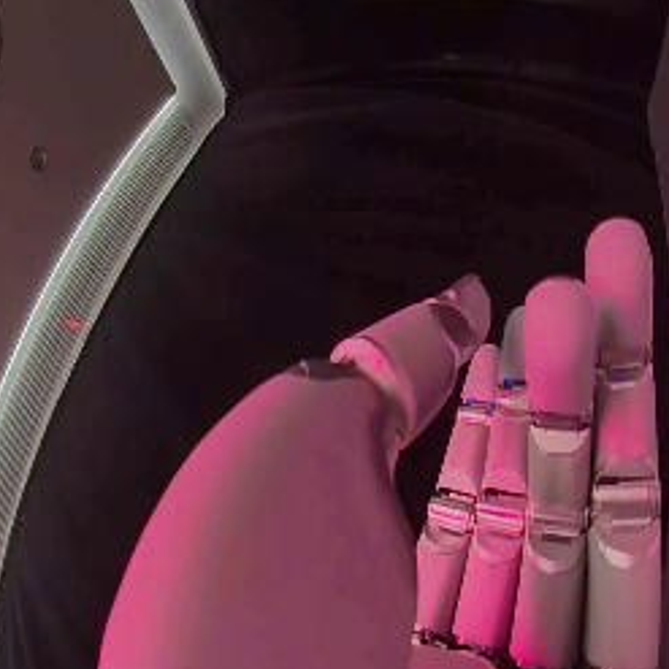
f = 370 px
Query: Give the range difference of the surface at (394, 50) relative to the surface at (285, 337). Report lengths in m. Just the number.
Result: 0.39
Query: What depth does the camera see the surface at (342, 266) at, in m? Just the number.
Result: 0.91
Query: At what distance from the camera does the surface at (177, 131) appear, in m? Just the number.
Result: 1.92
Query: How much is the distance from the surface at (342, 266) to the surface at (106, 150), in m? Just the number.
Result: 1.59
Query: What is the distance between the camera and the surface at (185, 264), in m? Just the number.
Result: 1.35
Query: The surface at (291, 204) or the surface at (106, 150), farther from camera?
Result: surface at (106, 150)
Query: Give an estimate of the distance between the surface at (394, 50) and the surface at (291, 204). Report lengths in m. Just the number.
Result: 0.67
